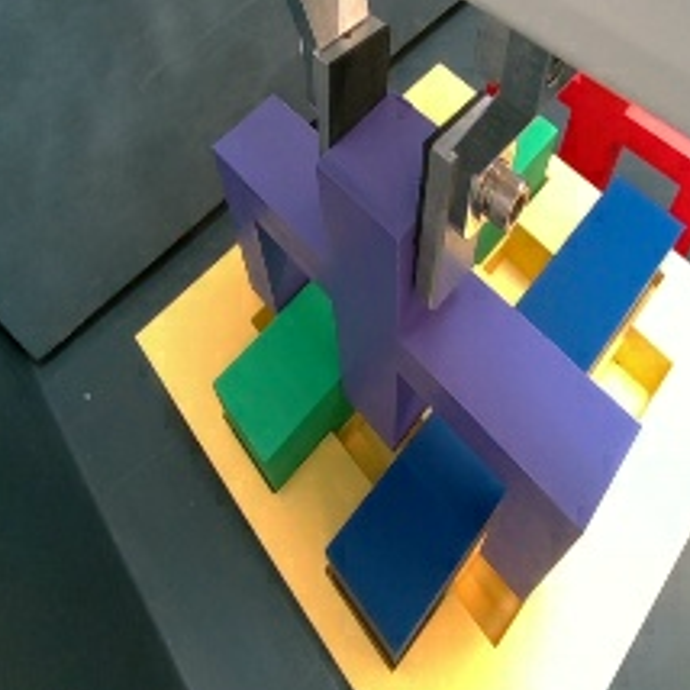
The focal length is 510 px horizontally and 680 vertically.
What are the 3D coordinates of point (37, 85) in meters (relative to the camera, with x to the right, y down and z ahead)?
(-0.182, -0.115, 0.299)

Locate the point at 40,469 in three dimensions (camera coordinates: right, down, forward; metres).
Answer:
(-0.156, 0.048, 0.264)

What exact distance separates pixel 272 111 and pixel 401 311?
9.1 cm

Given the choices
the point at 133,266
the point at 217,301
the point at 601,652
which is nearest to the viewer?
the point at 601,652

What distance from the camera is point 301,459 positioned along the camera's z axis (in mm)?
224

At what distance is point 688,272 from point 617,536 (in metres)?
0.120

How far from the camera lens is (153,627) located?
255 mm

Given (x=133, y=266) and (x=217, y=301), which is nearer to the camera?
(x=217, y=301)

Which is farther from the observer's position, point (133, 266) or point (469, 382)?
point (133, 266)

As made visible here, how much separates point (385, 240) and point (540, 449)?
0.193 feet

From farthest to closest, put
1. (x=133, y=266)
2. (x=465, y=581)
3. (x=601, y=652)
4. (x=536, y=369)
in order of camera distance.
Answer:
(x=133, y=266)
(x=465, y=581)
(x=601, y=652)
(x=536, y=369)

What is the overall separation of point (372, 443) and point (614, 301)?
12.5 cm

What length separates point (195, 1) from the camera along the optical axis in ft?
1.090

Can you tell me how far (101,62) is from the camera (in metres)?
0.312

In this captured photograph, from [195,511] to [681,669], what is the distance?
0.248m

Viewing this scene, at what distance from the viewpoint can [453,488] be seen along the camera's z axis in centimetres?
18.9

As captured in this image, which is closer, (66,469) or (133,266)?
(66,469)

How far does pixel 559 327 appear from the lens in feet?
0.707

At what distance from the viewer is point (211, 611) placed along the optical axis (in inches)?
10.12

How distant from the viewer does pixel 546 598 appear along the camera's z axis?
0.655 ft

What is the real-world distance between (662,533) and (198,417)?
20.7 centimetres

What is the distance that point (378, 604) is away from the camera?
17.4 cm

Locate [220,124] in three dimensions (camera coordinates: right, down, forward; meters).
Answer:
(-0.086, -0.115, 0.349)
